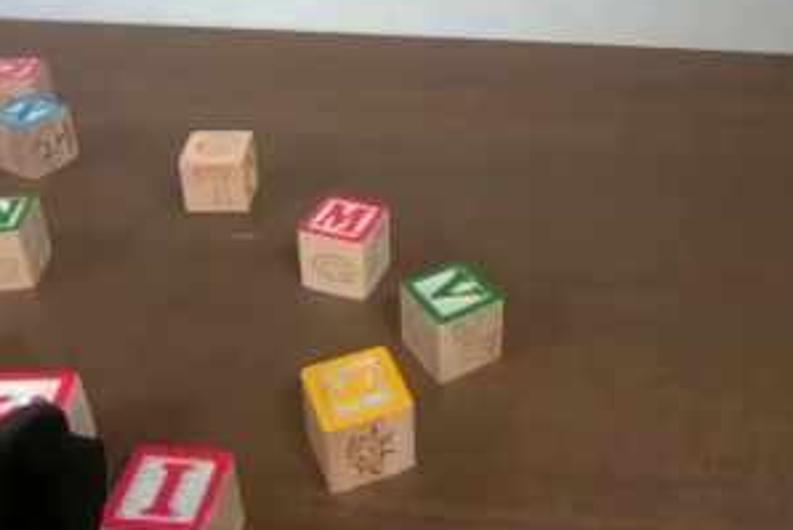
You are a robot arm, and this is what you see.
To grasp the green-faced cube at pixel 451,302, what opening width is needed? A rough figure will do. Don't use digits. four centimetres
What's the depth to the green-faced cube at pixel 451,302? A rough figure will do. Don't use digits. thirty-three centimetres
